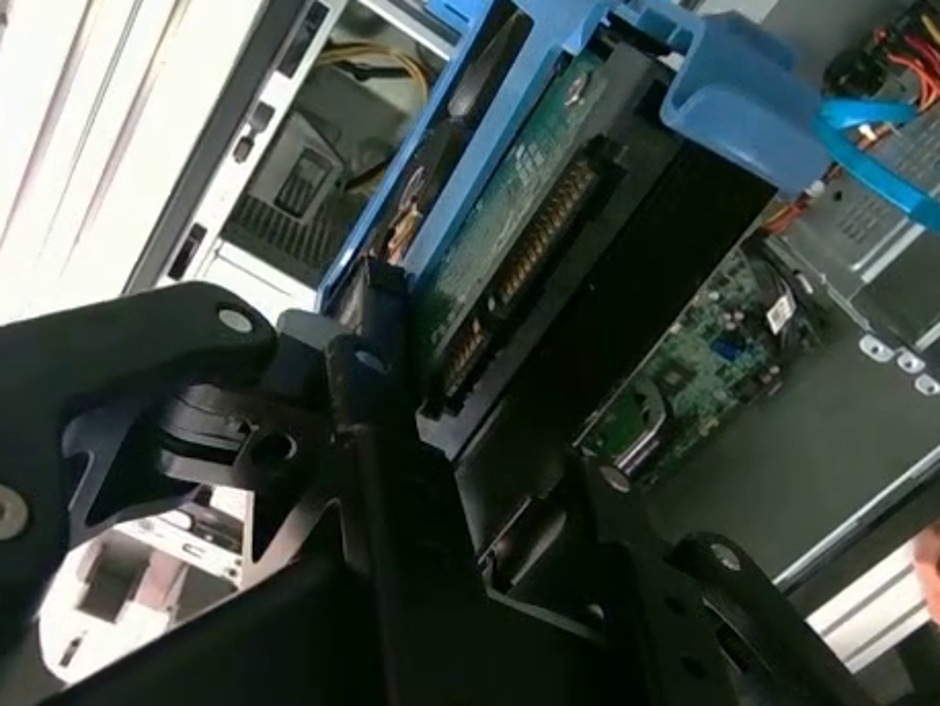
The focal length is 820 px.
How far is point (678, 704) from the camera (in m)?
0.077
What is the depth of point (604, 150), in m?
0.112
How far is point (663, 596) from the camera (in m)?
0.093
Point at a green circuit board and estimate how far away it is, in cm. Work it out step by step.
Pixel: (544, 146)
Edges: (417, 345), (600, 58)
Size in the image = √((600 − 417)² + (345 − 58)²) = 340 px
Physical size ≈ 5.3 cm
Depth = focal length × physical size ÷ size in the image = 820 × 5.3 ÷ 340 = 12.8 cm
